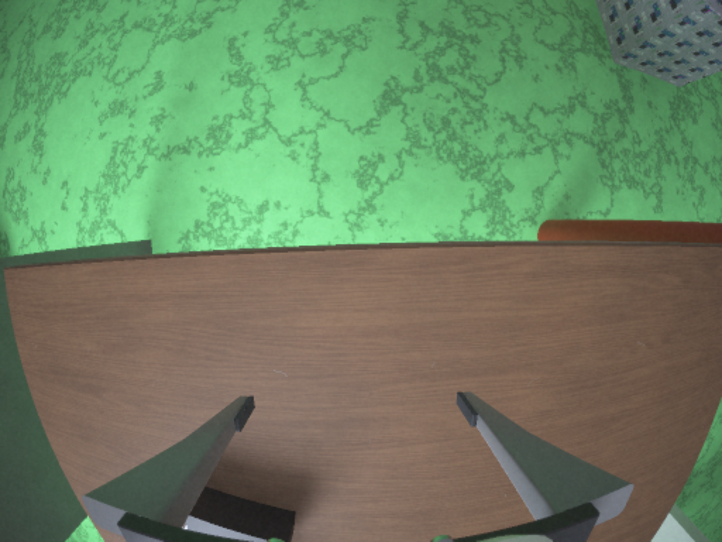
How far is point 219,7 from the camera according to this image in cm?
72.2

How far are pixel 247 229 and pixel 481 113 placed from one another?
67.0 cm

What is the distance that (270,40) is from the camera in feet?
2.425

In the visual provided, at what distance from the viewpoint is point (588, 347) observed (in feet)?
0.655

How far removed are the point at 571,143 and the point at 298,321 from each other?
3.005 feet

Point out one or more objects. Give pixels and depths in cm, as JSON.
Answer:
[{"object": "block", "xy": [240, 518], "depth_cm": 20.3}]

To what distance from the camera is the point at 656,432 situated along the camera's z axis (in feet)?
0.690

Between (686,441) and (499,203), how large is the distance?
67.7cm

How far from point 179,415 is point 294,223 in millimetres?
634

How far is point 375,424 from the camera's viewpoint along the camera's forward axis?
21.1cm

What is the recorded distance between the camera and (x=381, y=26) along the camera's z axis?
72.7cm

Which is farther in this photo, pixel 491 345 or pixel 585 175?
pixel 585 175

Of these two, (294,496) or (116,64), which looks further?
(116,64)

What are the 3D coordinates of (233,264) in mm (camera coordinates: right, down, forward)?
(-80, -4, 199)

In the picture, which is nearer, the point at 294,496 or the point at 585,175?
the point at 294,496

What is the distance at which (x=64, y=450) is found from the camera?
0.235 metres

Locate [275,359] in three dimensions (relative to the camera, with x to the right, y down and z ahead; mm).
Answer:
(-55, 57, 206)

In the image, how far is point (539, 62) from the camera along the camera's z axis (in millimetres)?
723
